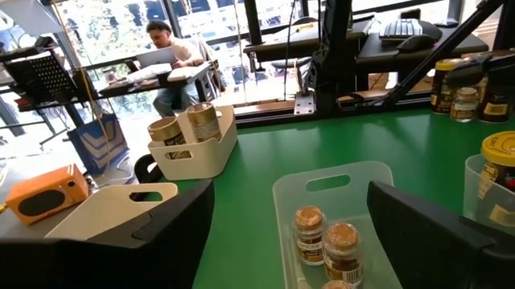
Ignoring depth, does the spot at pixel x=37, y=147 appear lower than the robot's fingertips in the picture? Nope
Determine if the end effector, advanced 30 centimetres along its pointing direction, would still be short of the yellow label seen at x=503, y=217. Nope
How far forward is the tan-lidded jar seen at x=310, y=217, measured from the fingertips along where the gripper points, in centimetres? 13.9 centimetres
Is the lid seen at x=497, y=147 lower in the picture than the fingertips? Nope
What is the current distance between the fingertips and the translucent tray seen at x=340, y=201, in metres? 0.253 metres
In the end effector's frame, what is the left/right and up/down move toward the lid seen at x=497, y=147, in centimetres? Right: 22.4 centimetres, down: 3.2 centimetres
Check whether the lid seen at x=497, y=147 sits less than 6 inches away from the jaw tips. Nope
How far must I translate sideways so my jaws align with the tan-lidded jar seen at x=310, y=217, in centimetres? Right: 4.3 centimetres
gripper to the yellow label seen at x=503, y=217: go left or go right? Right
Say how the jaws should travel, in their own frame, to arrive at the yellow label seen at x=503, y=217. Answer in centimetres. Right: 23.2 centimetres, down: 9.8 centimetres, forward: 12.2 centimetres
